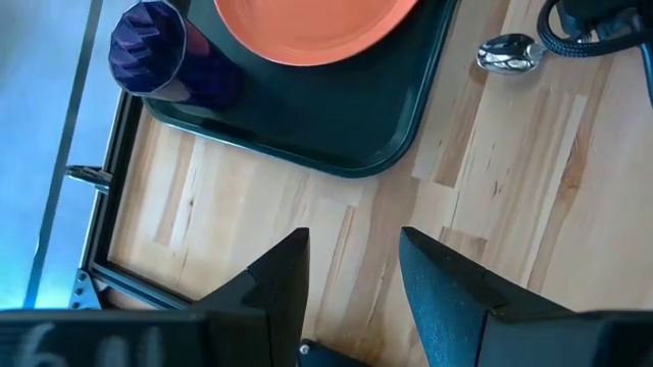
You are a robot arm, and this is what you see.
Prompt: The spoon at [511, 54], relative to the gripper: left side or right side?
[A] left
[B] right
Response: B

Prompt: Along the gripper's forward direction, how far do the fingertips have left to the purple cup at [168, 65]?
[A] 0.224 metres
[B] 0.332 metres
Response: A

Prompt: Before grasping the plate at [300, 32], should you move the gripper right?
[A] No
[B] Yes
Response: A

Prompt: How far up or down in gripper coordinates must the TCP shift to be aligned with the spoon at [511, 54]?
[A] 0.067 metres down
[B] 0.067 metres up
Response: B

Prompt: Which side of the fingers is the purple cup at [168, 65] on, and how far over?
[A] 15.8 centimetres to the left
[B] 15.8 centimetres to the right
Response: A

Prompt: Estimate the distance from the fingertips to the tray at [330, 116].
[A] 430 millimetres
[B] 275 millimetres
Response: B

